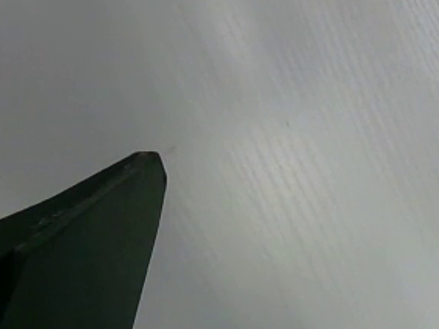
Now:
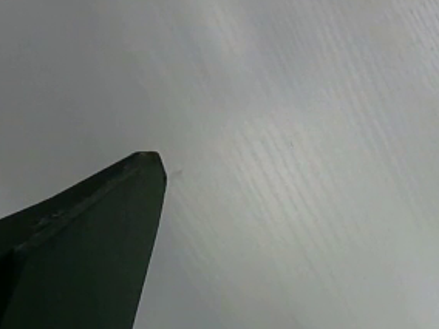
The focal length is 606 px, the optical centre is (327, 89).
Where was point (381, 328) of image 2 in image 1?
[373, 315]
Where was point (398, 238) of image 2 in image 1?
[393, 224]
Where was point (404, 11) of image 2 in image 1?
out of view
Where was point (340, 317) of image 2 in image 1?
[333, 302]
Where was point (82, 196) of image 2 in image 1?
on the gripper
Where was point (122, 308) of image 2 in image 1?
on the gripper
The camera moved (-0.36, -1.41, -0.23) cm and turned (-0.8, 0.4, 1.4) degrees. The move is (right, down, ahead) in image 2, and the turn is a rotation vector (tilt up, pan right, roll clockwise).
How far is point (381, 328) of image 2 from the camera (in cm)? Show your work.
In image 1: (373, 315)
Lens distortion: small
Corrected for the turn = (373, 315) rotated by (0.8, -0.4, -1.4) degrees = (374, 304)
Disparity in y = 304 - 328 = -24 px
Pixels from centre = 304 - 89 = 215 px
Depth = (focal length * move down - pixels from centre * move ahead) / disparity = (606 * (-1.41) - 215 * (-0.23)) / (-24) = (-854.46 - (-49.45)) / (-24) = -805.01 / (-24) = 33.5 cm
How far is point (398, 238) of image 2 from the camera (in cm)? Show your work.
In image 1: (393, 224)
Lens distortion: small
Corrected for the turn = (393, 224) rotated by (0.8, -0.4, -1.4) degrees = (392, 213)
Disparity in y = 213 - 238 = -25 px
Pixels from centre = 213 - 89 = 124 px
Depth = (focal length * move down - pixels from centre * move ahead) / disparity = (606 * (-1.41) - 124 * (-0.23)) / (-25) = (-854.46 - (-28.52)) / (-25) = -825.94 / (-25) = 33.0 cm
